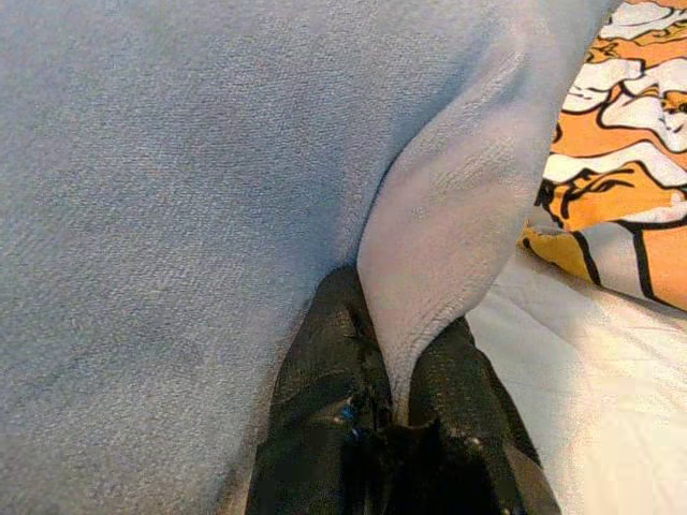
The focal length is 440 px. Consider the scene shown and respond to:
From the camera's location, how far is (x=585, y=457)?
8.57 inches

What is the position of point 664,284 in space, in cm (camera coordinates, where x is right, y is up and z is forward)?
(19.9, -1.8, 26.7)

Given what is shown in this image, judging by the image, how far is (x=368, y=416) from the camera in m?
0.059

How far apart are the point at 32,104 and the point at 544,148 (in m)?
0.093

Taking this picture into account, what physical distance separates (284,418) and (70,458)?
0.105ft

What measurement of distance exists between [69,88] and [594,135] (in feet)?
1.560

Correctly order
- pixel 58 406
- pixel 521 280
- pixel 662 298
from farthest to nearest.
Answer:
1. pixel 521 280
2. pixel 662 298
3. pixel 58 406

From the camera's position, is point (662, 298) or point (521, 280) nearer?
point (662, 298)

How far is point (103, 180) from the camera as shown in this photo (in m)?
0.071

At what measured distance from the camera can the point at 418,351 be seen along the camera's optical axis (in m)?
0.066

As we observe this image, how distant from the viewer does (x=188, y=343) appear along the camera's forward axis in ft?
0.248

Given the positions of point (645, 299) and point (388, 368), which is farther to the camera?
point (645, 299)

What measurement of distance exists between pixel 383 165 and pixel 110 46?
2.16 inches

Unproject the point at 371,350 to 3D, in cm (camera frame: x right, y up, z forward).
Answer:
(0.5, -1.5, 6.7)

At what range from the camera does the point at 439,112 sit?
93 millimetres

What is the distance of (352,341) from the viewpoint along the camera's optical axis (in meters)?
0.065

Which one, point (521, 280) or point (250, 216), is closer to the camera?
point (250, 216)

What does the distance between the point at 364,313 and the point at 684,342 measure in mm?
269

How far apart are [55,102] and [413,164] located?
65 millimetres

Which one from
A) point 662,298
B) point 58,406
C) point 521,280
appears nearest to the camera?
point 58,406

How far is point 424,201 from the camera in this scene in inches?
3.37

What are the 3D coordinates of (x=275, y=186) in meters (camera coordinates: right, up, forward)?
(-0.013, 0.014, 0.086)

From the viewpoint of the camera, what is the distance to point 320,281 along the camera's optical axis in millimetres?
91
